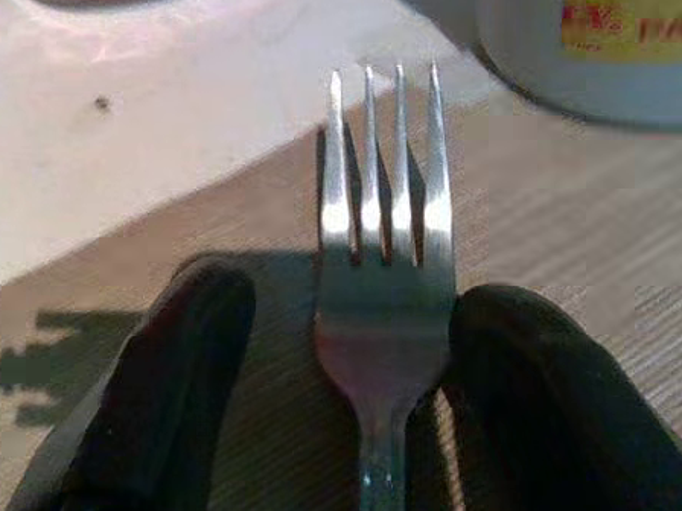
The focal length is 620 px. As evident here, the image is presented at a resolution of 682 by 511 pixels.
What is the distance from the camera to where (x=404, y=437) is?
0.098 metres

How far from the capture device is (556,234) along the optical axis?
0.400ft

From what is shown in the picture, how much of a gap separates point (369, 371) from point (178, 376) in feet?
0.125

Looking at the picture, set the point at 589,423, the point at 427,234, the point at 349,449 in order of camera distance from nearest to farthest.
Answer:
1. the point at 589,423
2. the point at 349,449
3. the point at 427,234

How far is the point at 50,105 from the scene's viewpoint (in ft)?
0.547

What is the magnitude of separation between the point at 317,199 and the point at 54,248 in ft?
0.194

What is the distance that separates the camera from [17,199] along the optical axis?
0.471 ft

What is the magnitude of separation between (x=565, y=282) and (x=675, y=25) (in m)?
0.051

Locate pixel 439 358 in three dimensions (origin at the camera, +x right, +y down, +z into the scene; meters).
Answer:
(0.017, 0.017, 0.106)

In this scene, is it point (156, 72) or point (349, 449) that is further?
point (156, 72)

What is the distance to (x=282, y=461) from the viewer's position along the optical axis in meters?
0.100

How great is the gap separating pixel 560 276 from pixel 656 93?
45mm

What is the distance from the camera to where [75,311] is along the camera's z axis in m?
0.121

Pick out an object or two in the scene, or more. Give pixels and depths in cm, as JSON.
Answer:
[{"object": "silver fork", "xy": [387, 245], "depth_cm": 12.4}]

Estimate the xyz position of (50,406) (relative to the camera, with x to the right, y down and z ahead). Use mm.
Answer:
(-53, 28, 109)

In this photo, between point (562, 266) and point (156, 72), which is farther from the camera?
point (156, 72)

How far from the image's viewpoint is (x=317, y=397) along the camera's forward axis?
106mm

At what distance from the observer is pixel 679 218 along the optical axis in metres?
0.122
